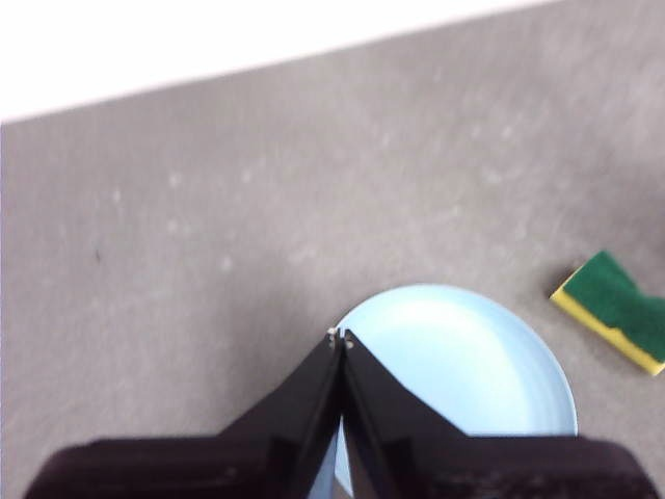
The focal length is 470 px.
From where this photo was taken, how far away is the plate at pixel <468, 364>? approximately 40.6 centimetres
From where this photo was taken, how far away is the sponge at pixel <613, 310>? approximately 42.1 centimetres
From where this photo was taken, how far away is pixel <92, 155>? approximately 58.2 centimetres
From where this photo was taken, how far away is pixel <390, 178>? approximately 56.3 centimetres
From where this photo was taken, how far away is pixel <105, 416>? approximately 38.0 centimetres
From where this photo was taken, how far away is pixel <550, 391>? approximately 38.6 centimetres
